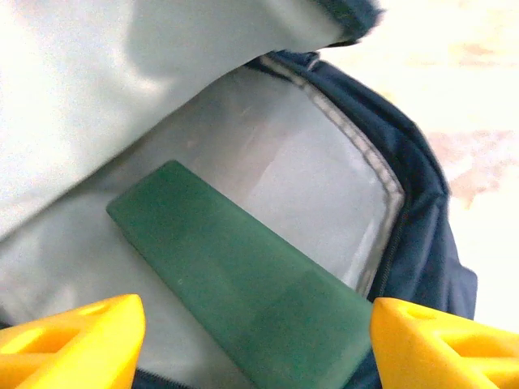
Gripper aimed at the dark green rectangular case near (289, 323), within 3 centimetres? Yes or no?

no

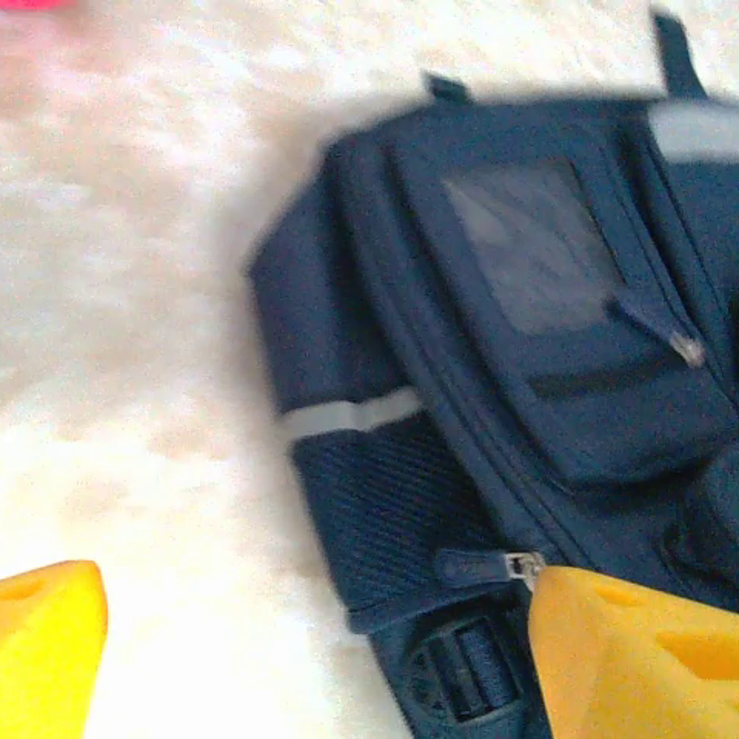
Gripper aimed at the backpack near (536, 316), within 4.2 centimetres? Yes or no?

no

